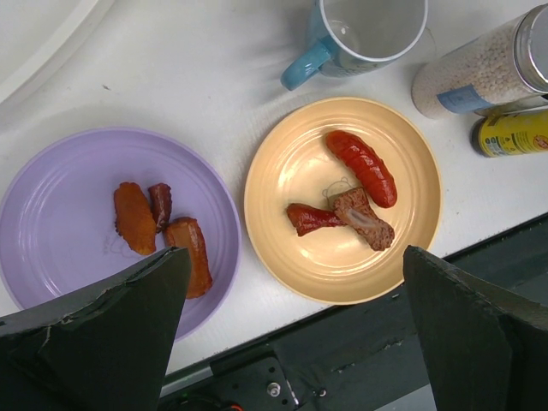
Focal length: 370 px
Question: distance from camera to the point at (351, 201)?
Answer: 35.6 cm

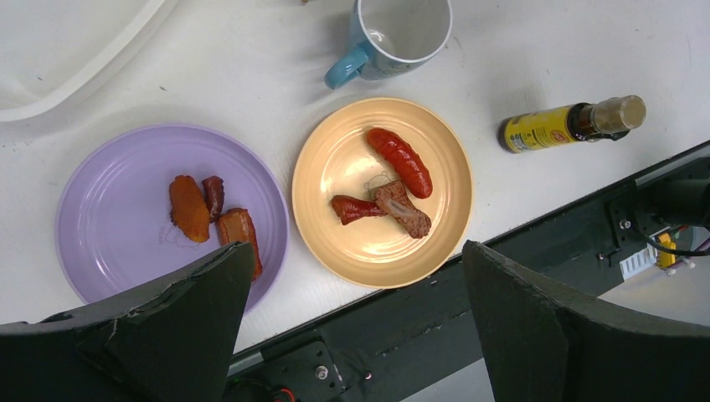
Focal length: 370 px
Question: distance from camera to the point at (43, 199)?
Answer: 32.5 cm

